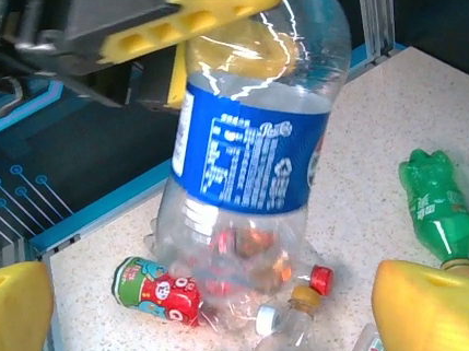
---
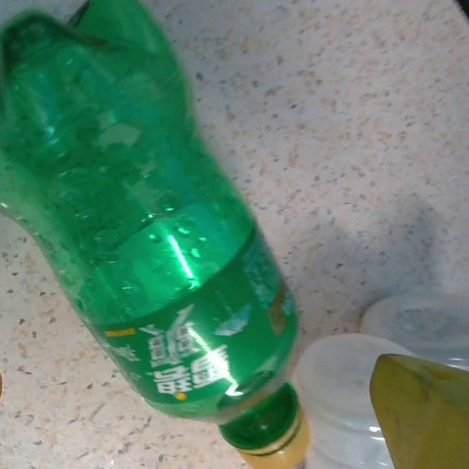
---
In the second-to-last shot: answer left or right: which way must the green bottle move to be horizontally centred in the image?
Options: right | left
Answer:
left
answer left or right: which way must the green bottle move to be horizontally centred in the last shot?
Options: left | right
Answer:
right
